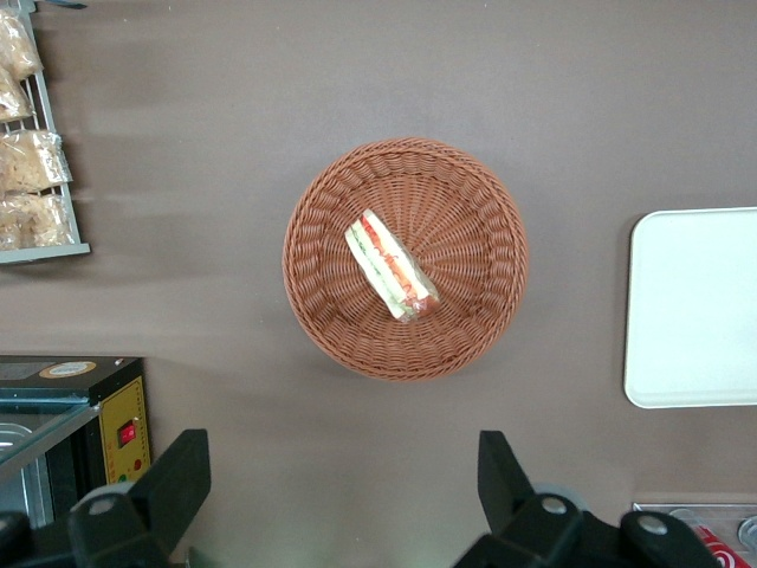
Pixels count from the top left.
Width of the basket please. Approx. 292 mm
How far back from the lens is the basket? Approx. 593 mm
